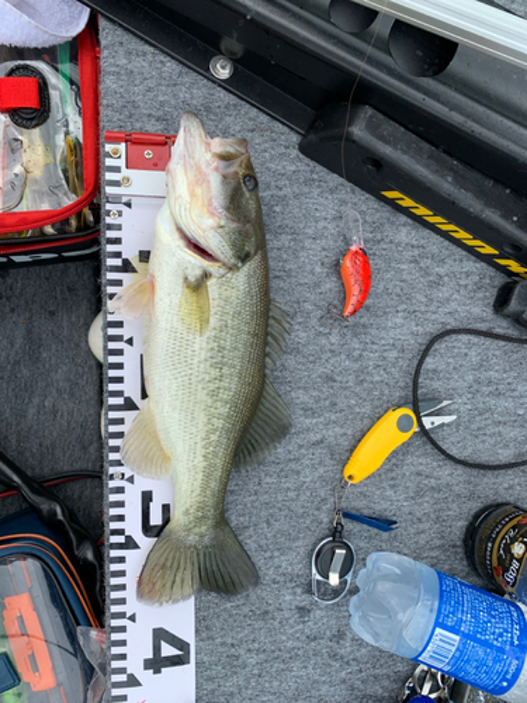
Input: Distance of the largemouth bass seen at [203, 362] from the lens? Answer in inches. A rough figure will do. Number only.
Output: 21
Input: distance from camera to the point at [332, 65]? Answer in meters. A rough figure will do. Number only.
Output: 0.55
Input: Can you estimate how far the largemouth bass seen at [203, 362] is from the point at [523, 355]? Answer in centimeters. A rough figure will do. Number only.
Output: 33
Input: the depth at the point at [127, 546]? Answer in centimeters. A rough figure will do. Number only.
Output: 62
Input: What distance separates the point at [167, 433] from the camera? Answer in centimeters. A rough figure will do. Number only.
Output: 56
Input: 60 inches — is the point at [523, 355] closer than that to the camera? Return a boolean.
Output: True
